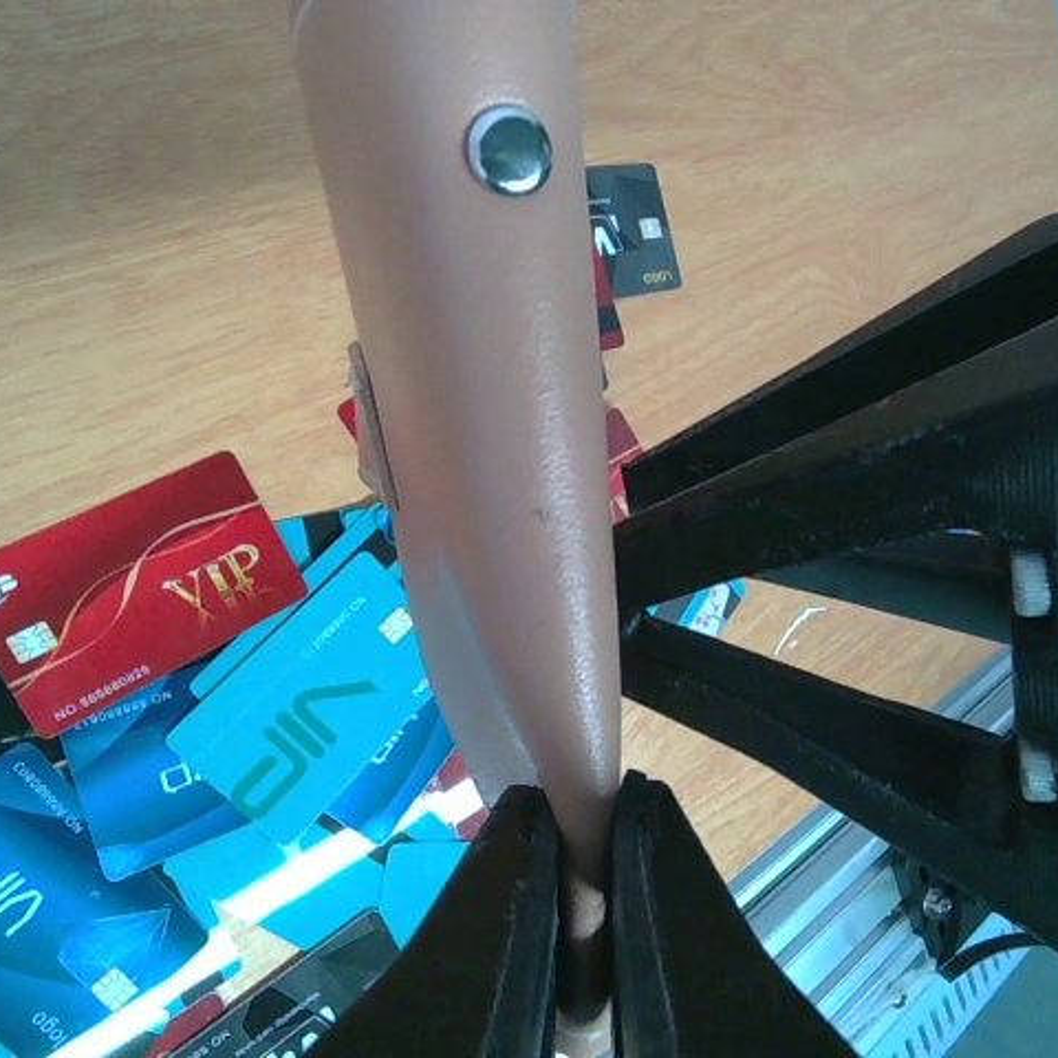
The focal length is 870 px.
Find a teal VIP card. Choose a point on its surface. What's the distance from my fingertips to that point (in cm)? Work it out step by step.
Where the fingertips would meet: pixel (585, 828), depth ≈ 9.5 cm
Teal VIP card: pixel (300, 717), depth ≈ 28.0 cm
Ahead = object depth - fingertip depth = 28.0 - 9.5 = 18.5 cm
Right of the fingertips ≈ -9.1 cm
Down from the fingertips ≈ 3.0 cm
Distance = sqrt(ahead^2 + right^2 + down^2) = sqrt(18.5^2 + (-9.1)^2 + 3.0^2) = 20.8 cm
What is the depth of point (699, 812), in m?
0.374
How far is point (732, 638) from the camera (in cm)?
38.5
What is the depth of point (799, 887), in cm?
40.4
